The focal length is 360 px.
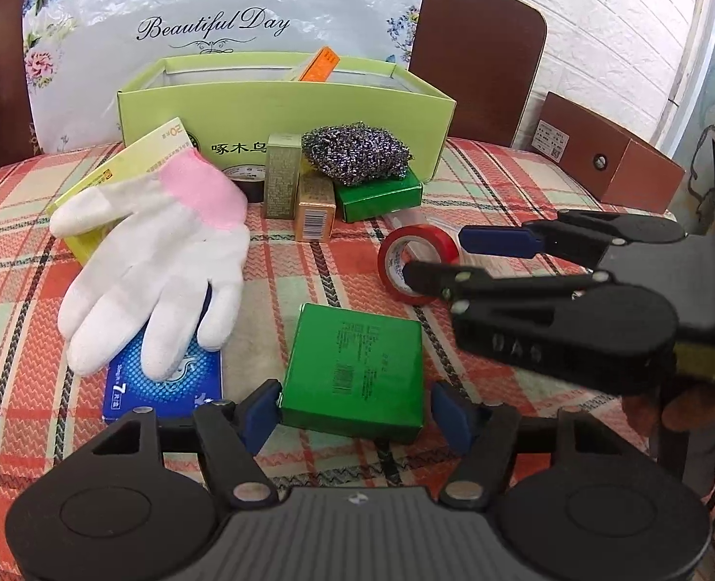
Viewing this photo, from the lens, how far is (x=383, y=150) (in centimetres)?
23.8

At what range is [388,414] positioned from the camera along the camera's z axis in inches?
5.21

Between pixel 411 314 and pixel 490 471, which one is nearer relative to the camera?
pixel 490 471

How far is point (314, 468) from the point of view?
135 millimetres

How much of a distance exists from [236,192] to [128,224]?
0.092 m

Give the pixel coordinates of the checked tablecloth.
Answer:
(19, 310)

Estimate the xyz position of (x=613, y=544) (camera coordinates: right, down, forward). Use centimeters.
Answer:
(4.2, 4.1, 3.6)

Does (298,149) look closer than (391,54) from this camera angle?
Yes

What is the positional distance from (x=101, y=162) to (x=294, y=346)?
12.04 inches

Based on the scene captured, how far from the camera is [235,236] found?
7.87 inches

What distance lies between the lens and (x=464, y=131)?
0.472m

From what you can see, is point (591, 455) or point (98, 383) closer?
point (591, 455)

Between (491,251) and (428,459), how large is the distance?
126 millimetres

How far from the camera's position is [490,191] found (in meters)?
0.358

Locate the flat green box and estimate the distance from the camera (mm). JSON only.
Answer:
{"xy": [355, 361], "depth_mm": 146}

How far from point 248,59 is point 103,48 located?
174 millimetres

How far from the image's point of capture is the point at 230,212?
0.224 meters

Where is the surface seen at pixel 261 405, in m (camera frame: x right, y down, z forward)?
(-0.033, 0.039, 0.117)

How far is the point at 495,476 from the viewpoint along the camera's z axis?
2.48 inches
